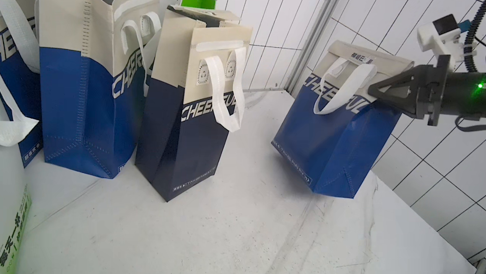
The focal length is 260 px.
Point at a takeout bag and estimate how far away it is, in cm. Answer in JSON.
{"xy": [194, 109], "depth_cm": 36.5}
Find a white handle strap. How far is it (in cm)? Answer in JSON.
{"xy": [3, 6], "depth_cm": 30.5}
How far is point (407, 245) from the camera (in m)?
0.569
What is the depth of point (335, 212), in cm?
57.0
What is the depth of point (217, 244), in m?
0.421
